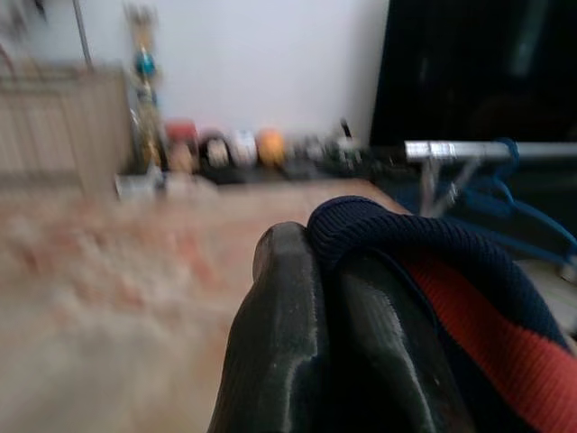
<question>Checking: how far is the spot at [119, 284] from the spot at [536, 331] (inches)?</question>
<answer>17 inches</answer>
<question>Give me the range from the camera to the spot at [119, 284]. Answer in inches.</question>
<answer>16 inches</answer>
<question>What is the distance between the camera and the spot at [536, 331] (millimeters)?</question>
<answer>62 millimeters</answer>
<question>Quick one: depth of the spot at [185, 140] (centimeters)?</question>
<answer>115 centimeters</answer>
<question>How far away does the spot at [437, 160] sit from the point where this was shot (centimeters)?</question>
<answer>64 centimeters</answer>
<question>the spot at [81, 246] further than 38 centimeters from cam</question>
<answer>yep</answer>
